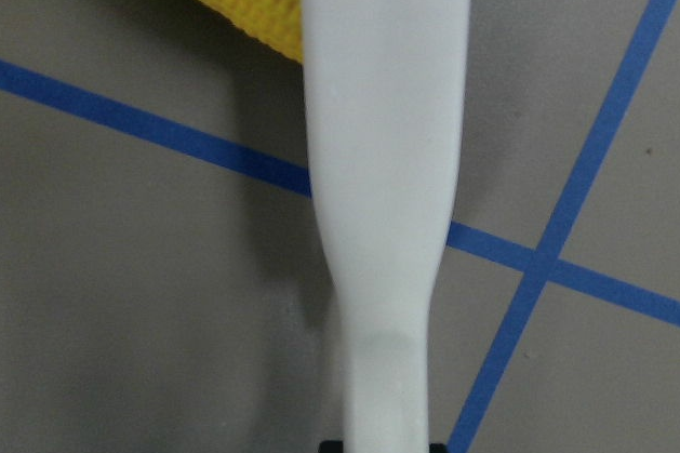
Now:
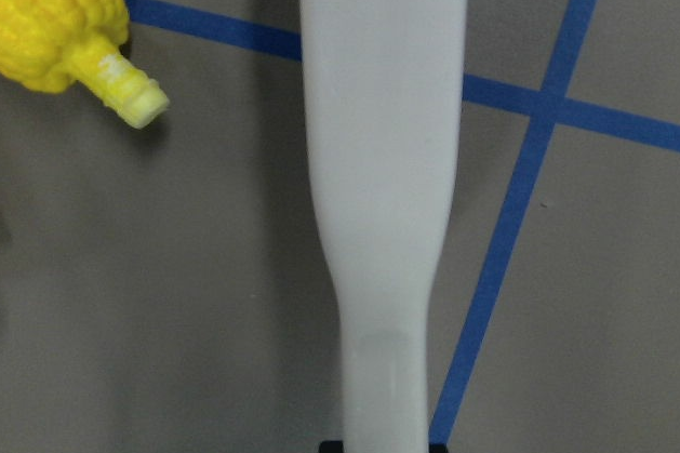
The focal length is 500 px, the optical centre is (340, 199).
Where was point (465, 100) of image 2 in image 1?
[464, 251]
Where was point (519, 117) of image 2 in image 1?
[513, 272]
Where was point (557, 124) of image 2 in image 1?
[548, 282]
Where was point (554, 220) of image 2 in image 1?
[535, 370]
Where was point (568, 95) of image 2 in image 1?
[561, 257]
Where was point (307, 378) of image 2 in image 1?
out of view
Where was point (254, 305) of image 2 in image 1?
[226, 432]
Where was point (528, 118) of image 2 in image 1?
[521, 273]
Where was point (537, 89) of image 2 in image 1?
[533, 248]
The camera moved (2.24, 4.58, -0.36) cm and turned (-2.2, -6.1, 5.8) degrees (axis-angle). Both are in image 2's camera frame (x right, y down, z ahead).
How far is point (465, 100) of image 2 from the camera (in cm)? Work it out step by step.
Match in image 1: (464, 251)
Lens distortion: small
With the camera's turn undone = (464, 251) rotated by (2.2, 6.1, -5.8) degrees = (526, 217)
Disparity in y = 217 - 100 = 117 px
Pixels from centre = 217 - 199 = 18 px
Depth = (focal length * move down - pixels from centre * move ahead) / disparity = (500 * 4.58 - 18 * (-0.36)) / 117 = (2290 - (-6.48)) / 117 = 2296.48 / 117 = 19.6 cm
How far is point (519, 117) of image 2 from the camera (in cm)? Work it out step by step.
Match in image 1: (513, 272)
Lens distortion: small
With the camera's turn undone = (513, 272) rotated by (2.2, 6.1, -5.8) degrees = (580, 234)
Disparity in y = 234 - 117 = 117 px
Pixels from centre = 234 - 199 = 35 px
Depth = (focal length * move down - pixels from centre * move ahead) / disparity = (500 * 4.58 - 35 * (-0.36)) / 117 = (2290 - (-12.6)) / 117 = 2302.6 / 117 = 19.7 cm
